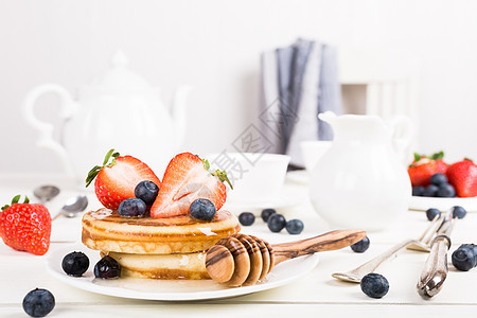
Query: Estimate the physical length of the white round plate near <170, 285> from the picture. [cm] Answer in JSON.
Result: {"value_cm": 15.9}
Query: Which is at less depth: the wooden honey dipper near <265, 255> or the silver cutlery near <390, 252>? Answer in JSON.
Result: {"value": "wooden honey dipper"}
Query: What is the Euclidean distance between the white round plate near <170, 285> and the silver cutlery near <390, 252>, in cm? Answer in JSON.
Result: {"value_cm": 16.9}
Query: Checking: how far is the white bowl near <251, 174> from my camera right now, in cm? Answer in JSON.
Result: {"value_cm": 83.5}
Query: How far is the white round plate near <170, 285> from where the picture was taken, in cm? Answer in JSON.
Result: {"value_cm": 55.3}
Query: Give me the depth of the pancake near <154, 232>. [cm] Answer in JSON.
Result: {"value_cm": 56.0}
